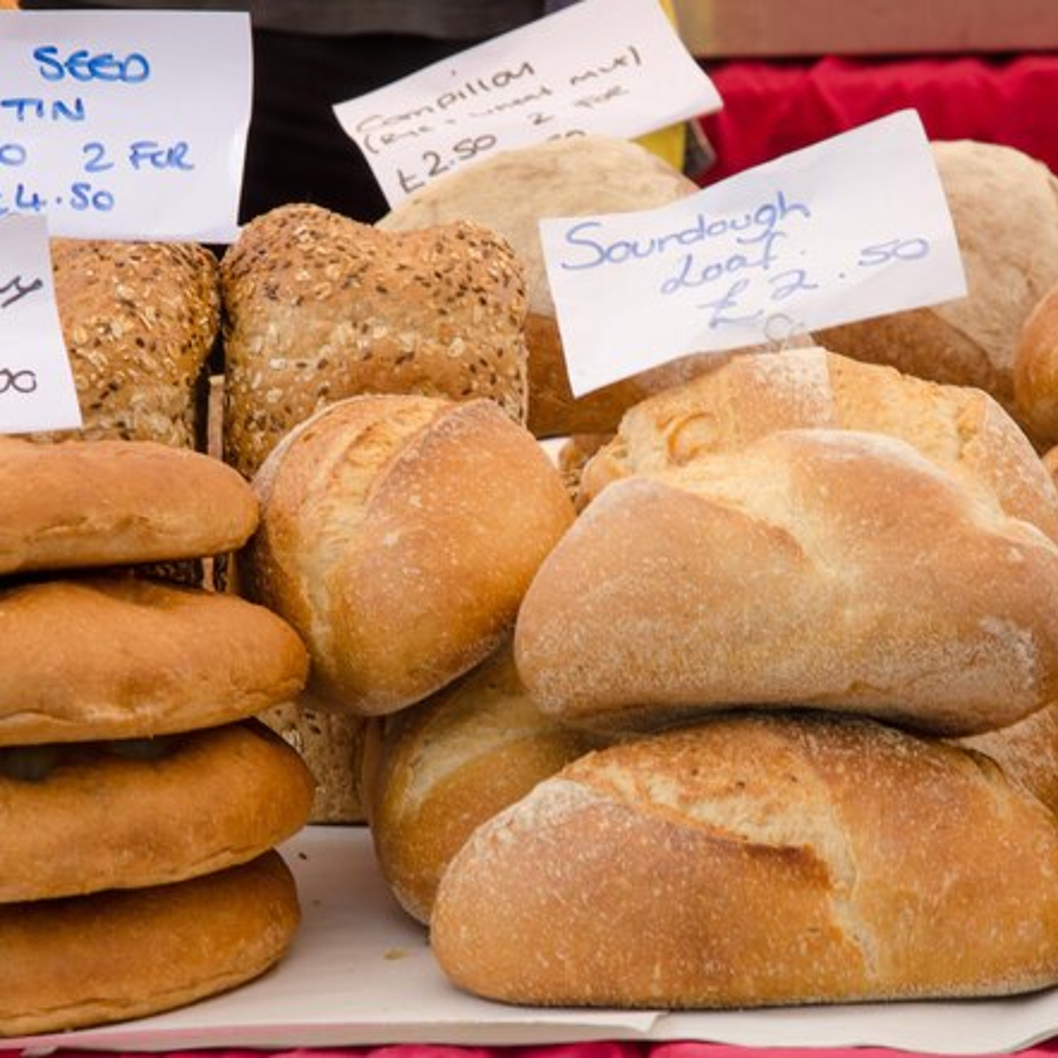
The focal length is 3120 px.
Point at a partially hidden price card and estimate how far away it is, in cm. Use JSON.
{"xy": [755, 254], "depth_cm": 124.3}
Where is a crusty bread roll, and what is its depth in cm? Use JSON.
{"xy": [762, 874], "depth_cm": 102.4}
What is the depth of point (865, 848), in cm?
103.0
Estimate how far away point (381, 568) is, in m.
1.12
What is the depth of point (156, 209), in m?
1.27
